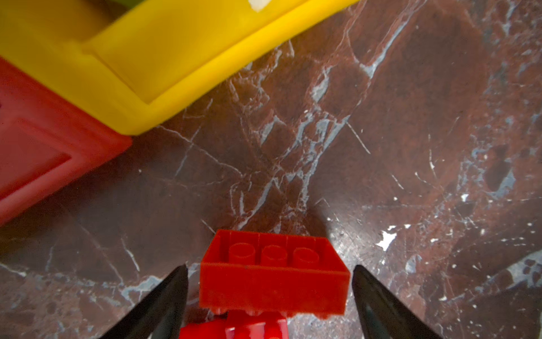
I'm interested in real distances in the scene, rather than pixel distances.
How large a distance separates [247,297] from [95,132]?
8.1 centimetres

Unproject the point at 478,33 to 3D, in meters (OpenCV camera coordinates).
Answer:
(0.113, -0.068, 0.102)

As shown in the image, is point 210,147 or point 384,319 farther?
point 210,147

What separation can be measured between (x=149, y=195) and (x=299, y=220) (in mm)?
85

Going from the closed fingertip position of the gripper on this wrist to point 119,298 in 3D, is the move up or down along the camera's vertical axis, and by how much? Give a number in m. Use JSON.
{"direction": "down", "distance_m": 0.021}

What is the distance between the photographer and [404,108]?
105 millimetres

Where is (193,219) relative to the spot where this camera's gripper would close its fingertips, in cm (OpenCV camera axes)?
(-4.3, -2.3, 1.2)

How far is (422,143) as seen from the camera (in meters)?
0.108

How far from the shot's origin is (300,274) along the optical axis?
8.0cm

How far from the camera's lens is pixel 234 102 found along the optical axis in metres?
0.101

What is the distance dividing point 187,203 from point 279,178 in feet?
0.175

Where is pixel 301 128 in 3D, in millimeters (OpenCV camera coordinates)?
(17, -20, 104)

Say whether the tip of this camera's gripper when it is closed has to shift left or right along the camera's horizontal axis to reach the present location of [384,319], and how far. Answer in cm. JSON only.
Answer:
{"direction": "right", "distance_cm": 4.2}

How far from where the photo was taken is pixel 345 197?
109mm

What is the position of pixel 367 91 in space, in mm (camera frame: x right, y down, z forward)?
(53, -39, 103)

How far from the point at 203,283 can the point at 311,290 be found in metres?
0.045

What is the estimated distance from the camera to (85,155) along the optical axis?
0.068m

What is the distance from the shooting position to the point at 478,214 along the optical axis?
0.374ft

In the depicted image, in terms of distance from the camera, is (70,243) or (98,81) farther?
(70,243)

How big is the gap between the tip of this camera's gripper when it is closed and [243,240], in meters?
0.021

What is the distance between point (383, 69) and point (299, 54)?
46mm

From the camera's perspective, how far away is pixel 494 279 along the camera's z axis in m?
0.120

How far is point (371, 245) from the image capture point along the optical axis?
4.47 inches

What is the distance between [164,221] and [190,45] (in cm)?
8.7
